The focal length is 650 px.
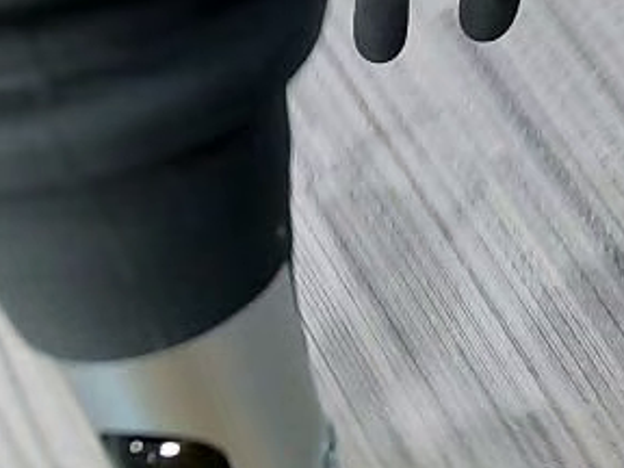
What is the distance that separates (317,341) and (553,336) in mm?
221

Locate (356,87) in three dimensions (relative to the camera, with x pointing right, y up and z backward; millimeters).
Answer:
(40, 136, -591)

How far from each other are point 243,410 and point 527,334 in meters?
0.516

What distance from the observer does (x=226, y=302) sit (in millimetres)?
70

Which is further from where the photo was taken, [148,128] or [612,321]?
[612,321]

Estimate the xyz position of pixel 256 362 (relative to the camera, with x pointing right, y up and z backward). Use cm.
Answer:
(-0.6, -1.5, -7.8)

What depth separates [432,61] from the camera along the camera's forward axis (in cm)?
55.5

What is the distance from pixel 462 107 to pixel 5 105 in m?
0.531

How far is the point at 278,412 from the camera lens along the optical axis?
8.6cm

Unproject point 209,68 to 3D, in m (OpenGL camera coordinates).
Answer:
(-0.008, 0.013, -0.051)

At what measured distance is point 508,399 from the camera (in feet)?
1.880

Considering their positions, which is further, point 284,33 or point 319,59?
point 319,59

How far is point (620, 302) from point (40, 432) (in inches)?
27.95

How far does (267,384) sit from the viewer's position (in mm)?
82

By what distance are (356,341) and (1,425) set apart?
551 mm

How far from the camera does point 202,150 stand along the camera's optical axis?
2.21 inches

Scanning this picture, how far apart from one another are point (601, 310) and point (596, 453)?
117 millimetres

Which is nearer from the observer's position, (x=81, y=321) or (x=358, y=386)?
(x=81, y=321)

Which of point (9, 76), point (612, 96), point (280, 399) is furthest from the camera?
point (612, 96)

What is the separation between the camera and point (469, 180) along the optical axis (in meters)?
0.558

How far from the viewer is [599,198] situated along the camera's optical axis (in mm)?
515

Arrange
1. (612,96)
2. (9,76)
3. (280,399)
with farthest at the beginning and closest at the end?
(612,96), (280,399), (9,76)

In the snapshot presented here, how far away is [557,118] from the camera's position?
20.37 inches
